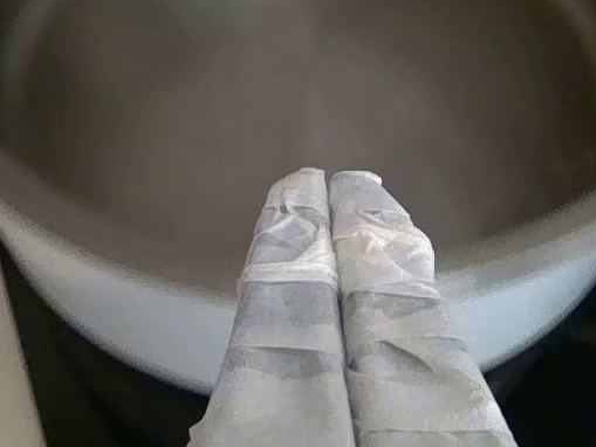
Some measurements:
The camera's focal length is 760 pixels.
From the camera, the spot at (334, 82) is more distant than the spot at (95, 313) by 5 in.
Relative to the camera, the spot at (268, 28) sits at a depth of 17 in.
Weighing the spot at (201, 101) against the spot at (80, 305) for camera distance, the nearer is the spot at (80, 305).
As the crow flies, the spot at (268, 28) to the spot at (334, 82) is 2 in.
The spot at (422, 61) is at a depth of 16 in.
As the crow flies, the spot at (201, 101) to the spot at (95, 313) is 6 in.
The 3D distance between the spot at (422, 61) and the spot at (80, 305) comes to 9 in.
